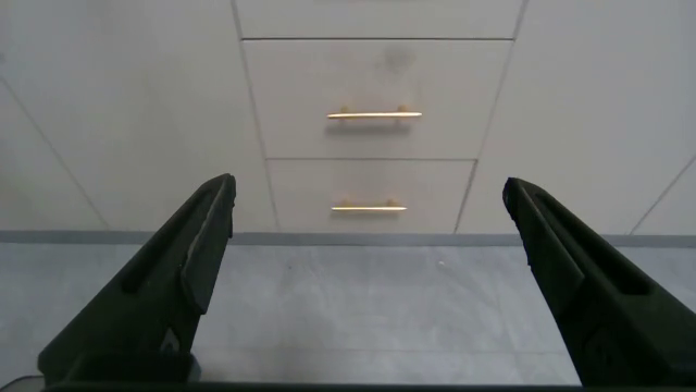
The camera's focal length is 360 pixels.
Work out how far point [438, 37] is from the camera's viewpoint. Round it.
Roughly 52 centimeters.
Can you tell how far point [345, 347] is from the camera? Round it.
The depth is 71 centimeters.
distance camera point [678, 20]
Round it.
The depth is 51 centimeters.
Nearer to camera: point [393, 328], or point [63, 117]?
Point [63, 117] is nearer the lens.
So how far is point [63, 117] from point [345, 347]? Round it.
Around 66 centimeters.
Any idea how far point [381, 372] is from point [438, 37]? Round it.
60 centimeters or so.
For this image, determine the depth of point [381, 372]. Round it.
It's about 68 centimeters away.
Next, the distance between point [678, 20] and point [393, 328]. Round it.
Around 68 centimeters, point to point.
